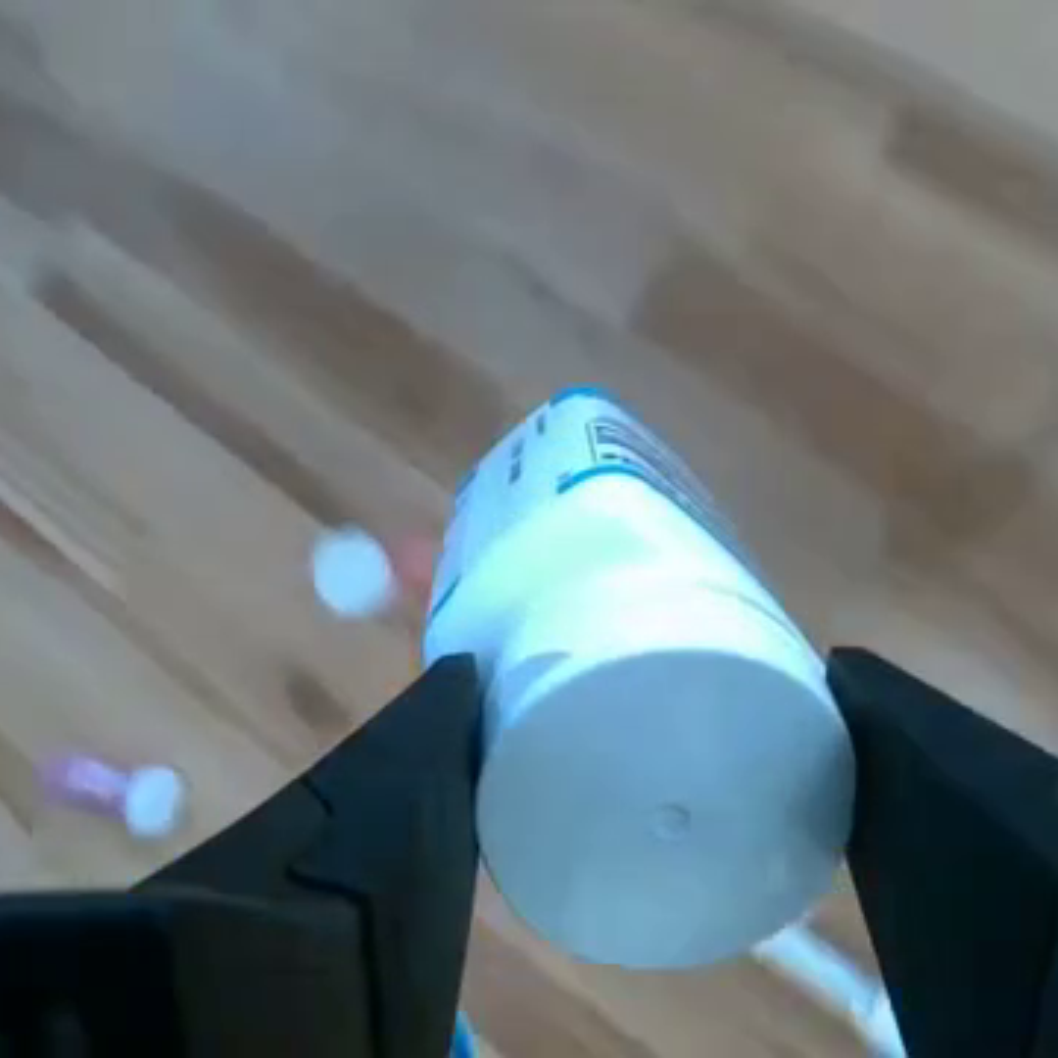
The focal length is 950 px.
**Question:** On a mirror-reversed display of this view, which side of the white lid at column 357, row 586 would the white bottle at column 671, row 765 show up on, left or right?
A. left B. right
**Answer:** A. left

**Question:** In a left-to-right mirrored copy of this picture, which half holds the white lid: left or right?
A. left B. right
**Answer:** B. right

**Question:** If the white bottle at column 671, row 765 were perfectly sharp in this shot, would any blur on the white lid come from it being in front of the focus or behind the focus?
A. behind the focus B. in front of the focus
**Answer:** A. behind the focus

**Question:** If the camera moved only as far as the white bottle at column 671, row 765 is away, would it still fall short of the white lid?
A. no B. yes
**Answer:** B. yes

